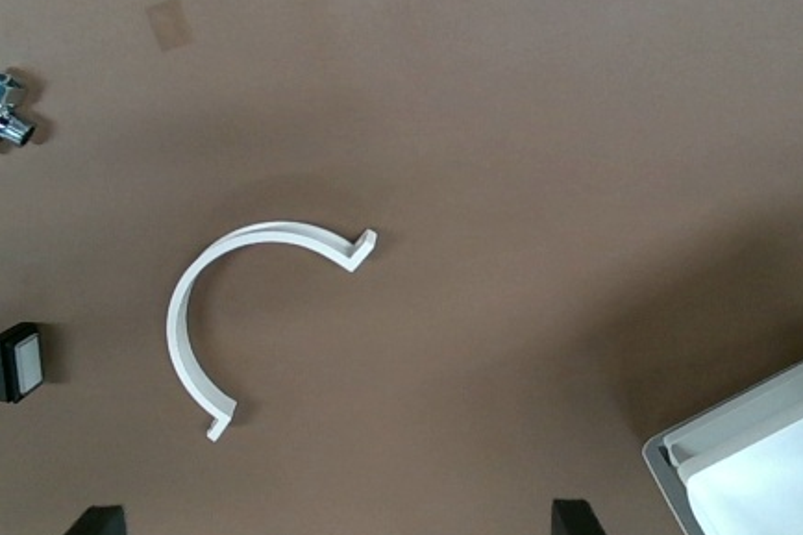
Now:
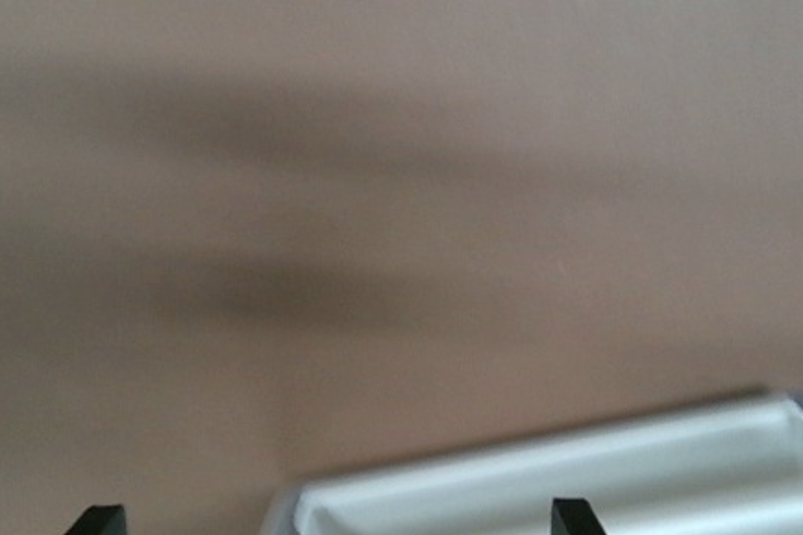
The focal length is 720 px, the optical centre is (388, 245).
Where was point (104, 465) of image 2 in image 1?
[512, 464]
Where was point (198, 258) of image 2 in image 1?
[556, 303]
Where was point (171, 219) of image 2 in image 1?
[533, 283]
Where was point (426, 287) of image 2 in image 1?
[712, 276]
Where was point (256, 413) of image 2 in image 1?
[612, 396]
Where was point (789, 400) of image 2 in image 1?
out of view
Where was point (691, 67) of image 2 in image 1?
out of view
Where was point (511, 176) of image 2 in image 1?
[754, 188]
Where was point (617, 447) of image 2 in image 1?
out of view
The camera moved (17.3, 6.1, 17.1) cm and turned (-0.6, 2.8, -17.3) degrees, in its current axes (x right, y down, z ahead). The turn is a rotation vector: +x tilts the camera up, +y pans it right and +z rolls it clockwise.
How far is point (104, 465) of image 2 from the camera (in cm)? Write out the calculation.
Match in image 1: (512, 464)
Lens distortion: small
Without the rotation = (512, 464) rotated by (0.6, -2.8, 17.3) degrees = (407, 476)
Disparity in x = 407 - 104 = 303 px
Pixels from centre = 407 - 388 = 19 px
Depth = (focal length · move right - pixels from centre · move ahead) / disparity = (720 · 17.3 - 19 · 17.1) / 303 = (12456 - 324.9) / 303 = 12131.1 / 303 = 40.0 cm
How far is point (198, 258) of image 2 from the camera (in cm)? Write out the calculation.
Match in image 1: (556, 303)
Lens distortion: small
Without the rotation = (556, 303) rotated by (0.6, -2.8, 17.3) degrees = (496, 337)
Disparity in x = 496 - 198 = 298 px
Pixels from centre = 496 - 388 = 108 px
Depth = (focal length · move right - pixels from centre · move ahead) / disparity = (720 · 17.3 - 108 · 17.1) / 298 = (12456 - 1846.8) / 298 = 10609.2 / 298 = 35.6 cm
